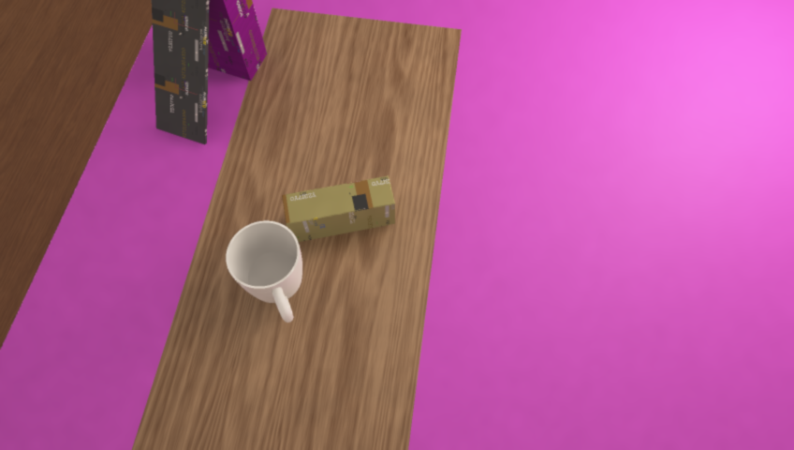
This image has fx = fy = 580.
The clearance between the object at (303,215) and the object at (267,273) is 0.008 metres.
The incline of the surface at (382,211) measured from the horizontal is 89 deg.
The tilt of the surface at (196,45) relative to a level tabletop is 57 deg.
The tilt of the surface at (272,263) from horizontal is 0 deg.
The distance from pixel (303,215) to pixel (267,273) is 0.077 metres.
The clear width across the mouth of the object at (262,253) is 0.067 metres.
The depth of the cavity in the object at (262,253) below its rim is 0.060 metres.
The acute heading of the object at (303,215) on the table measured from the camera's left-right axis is 12 deg.
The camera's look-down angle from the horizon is 65 deg.
